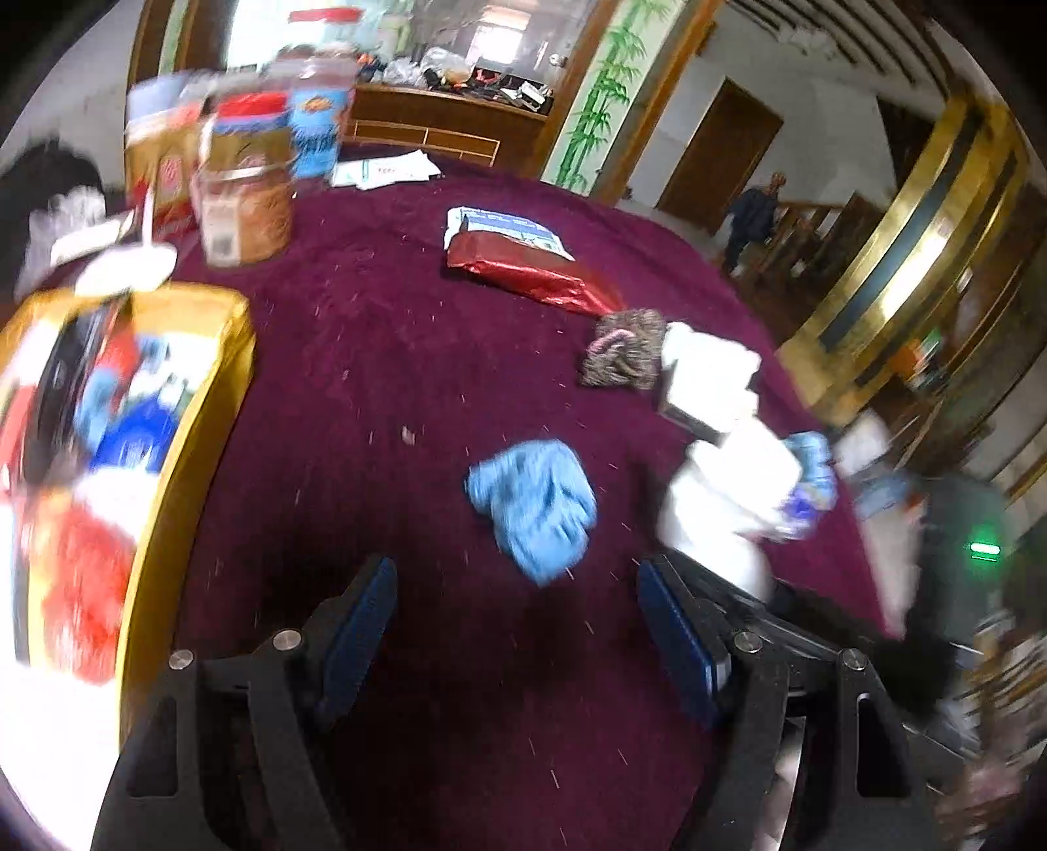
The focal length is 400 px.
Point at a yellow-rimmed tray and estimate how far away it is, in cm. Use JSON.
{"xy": [236, 367], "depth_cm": 16.1}
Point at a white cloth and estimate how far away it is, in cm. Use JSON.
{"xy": [720, 511], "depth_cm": 19.9}
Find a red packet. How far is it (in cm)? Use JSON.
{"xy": [531, 272], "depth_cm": 30.5}
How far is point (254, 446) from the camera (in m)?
0.167
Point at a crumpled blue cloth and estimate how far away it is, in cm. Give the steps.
Pixel: (534, 505)
Opposite edges: (507, 448), (571, 568)
Apparent size = sqrt((571 - 507)**2 + (568 - 448)**2) = 136 px
Physical size ~ 6.0 cm
Distance = focal length * physical size / apparent size = 400 * 6.0 / 136 = 17.6 cm
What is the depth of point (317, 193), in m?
0.339
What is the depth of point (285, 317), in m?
0.220
